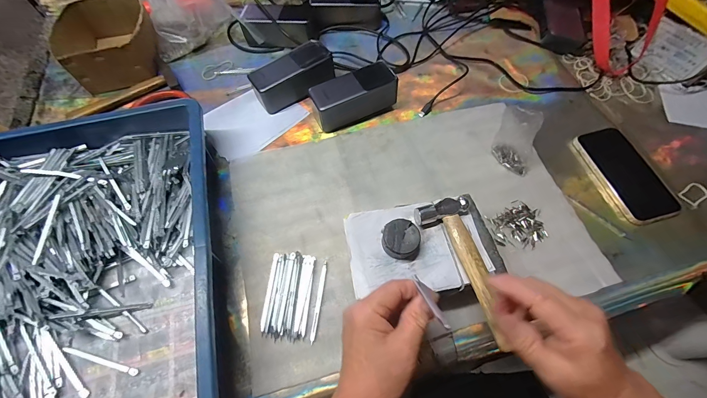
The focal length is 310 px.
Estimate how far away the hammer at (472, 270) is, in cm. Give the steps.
Edges: (459, 195), (502, 351)
Actual size across the line of sight: about 16.5 cm
Apparent size = sqrt((502 - 459)^2 + (351 - 195)^2) = 162 px
Depth = focal length * actual size / apparent size = 310 * 16.5 / 162 = 31.6 cm
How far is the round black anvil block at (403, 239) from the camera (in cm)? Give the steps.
Edges: (401, 218), (401, 260)
Actual size across the line of sight: about 4.4 cm
Apparent size = 260 - 218 = 42 px
Depth = focal length * actual size / apparent size = 310 * 4.4 / 42 = 32.5 cm
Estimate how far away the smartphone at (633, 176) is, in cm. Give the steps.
Edges: (586, 133), (659, 220)
Actual size across the line of sight: about 16.4 cm
Apparent size = sqrt((659 - 586)^2 + (220 - 133)^2) = 114 px
Depth = focal length * actual size / apparent size = 310 * 16.4 / 114 = 44.6 cm
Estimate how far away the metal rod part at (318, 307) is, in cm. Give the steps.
Edges: (325, 261), (311, 343)
Actual size across the line of sight: about 9.9 cm
Apparent size = sqrt((325 - 311)^2 + (343 - 261)^2) = 83 px
Depth = focal length * actual size / apparent size = 310 * 9.9 / 83 = 37.0 cm
